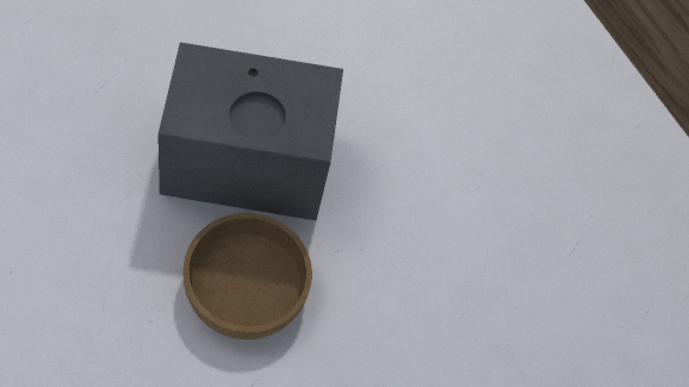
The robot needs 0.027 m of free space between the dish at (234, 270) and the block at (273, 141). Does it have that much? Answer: No
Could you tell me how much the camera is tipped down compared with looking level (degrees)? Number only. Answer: 61
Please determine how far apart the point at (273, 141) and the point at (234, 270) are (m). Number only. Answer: 0.082
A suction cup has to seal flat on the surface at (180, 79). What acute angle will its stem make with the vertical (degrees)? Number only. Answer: 0
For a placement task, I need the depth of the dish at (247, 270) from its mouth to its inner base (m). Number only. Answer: 0.016
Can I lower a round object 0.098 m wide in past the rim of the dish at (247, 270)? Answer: No
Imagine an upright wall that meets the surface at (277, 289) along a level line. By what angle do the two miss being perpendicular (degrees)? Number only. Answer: 0
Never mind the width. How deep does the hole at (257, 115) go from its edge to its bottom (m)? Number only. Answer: 0.005
